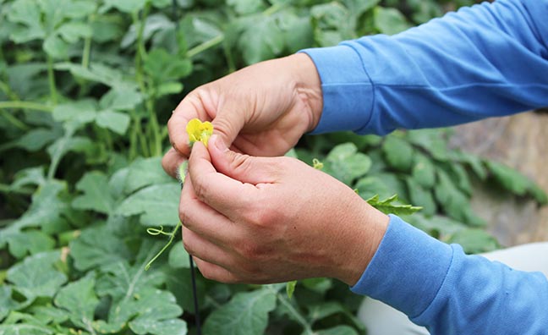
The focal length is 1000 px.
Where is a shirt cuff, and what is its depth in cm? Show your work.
Location: (406, 268)
Edges: (380, 300), (430, 237)
Size in pixels = √((430 - 380)² + (300 - 237)²) = 80 px
Real size ≈ 6.0 cm
Depth = focal length · real size / size in pixels = 1000 · 6.0 / 80 = 75.0 cm
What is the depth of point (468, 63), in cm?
93.8
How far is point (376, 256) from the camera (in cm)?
72.8
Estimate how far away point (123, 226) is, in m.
1.040
